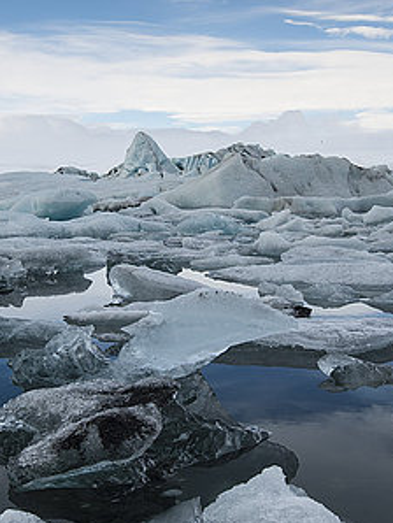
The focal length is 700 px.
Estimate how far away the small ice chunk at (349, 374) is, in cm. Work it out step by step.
Opposite edges: (319, 370), (390, 375)
Real size ≈ 27.5 cm
Apparent size = √((390 − 319)² + (375 − 370)²) = 71 px
Depth = focal length × real size / apparent size = 700 × 27.5 / 71 = 271.1 cm
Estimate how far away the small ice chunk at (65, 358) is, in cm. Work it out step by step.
Opposite edges: (14, 384), (97, 340)
Real size ≈ 36.3 cm
Apparent size = √((97 − 14)² + (384 − 340)²) = 94 px
Depth = focal length × real size / apparent size = 700 × 36.3 / 94 = 270.3 cm
